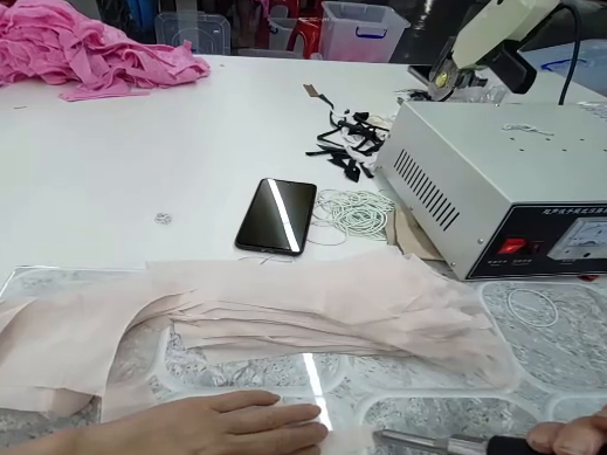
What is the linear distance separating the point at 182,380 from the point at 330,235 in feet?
0.889

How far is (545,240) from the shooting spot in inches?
15.40

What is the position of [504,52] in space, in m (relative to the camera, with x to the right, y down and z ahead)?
(0.330, -0.378, 0.730)

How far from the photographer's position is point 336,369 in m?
0.284

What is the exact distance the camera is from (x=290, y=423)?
0.215m

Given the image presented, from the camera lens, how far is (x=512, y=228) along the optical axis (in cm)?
37.0

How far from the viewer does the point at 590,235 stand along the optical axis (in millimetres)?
399

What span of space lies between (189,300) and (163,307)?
0.077 ft

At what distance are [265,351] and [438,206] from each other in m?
0.296

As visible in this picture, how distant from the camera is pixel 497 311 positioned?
37.9 centimetres

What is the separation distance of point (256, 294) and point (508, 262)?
10.50 inches

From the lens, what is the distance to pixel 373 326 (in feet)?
0.966

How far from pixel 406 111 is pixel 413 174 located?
0.368ft

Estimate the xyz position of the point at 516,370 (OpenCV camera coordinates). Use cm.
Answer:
(18.6, 16.9, 32.1)

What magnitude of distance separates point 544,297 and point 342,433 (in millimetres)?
296

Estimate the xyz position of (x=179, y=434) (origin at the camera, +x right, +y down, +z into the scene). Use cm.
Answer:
(-6.8, 15.3, 17.6)

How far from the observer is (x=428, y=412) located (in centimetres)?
26.9

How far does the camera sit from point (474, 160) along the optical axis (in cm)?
40.9
